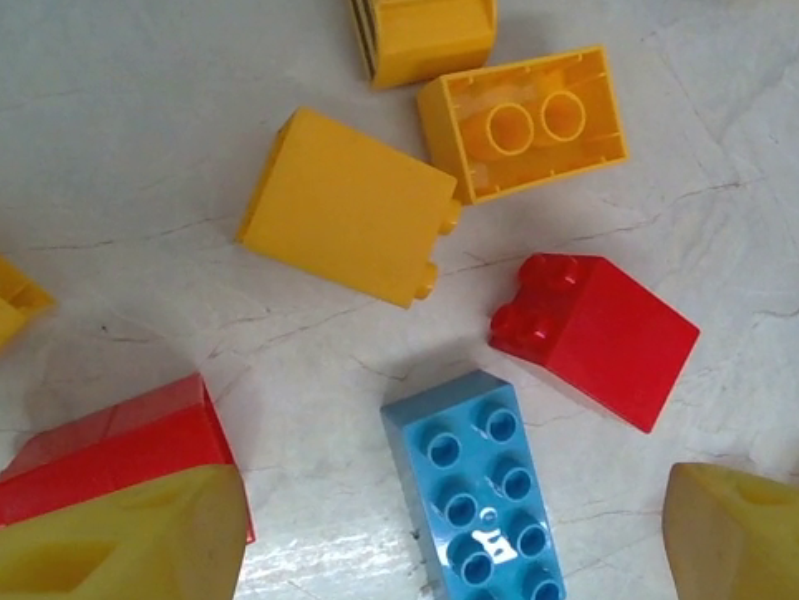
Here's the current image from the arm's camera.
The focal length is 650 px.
In image terms, the vertical direction the red lego at (x=581, y=319) must move to reach the yellow-orange lego at (x=345, y=209) is up.
The photo shows the red lego at (x=581, y=319), relative to the yellow-orange lego at (x=345, y=209), on the right.
